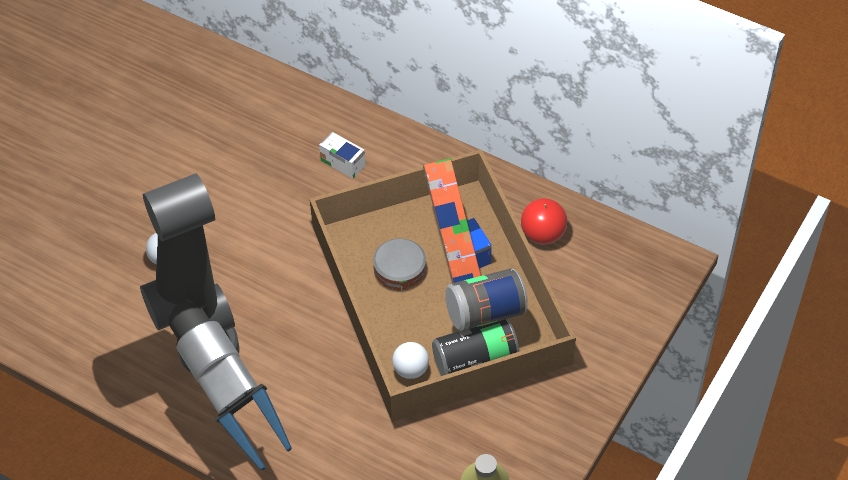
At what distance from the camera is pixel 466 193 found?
2.788 metres

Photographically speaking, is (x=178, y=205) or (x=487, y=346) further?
(x=487, y=346)

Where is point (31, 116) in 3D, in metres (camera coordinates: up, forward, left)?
(0.217, 2.906, 0.689)

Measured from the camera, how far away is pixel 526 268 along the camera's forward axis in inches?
104.93

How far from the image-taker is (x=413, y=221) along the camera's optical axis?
9.036 feet

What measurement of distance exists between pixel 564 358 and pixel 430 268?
0.282 metres

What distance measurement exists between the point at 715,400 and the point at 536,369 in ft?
1.176

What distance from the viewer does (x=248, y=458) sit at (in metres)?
2.493

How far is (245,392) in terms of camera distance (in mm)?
2389

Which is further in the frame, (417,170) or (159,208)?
(417,170)

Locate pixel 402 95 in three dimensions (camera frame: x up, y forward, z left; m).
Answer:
(0.255, 2.918, 0.038)

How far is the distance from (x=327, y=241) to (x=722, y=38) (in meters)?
0.700

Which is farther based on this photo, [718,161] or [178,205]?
[718,161]

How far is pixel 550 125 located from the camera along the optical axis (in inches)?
108.57

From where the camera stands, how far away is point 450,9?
267.8 cm

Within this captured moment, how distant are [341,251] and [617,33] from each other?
0.581m

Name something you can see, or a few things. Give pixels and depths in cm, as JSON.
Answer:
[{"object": "box", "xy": [342, 155], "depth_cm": 278.8}]

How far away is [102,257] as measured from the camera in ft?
8.925
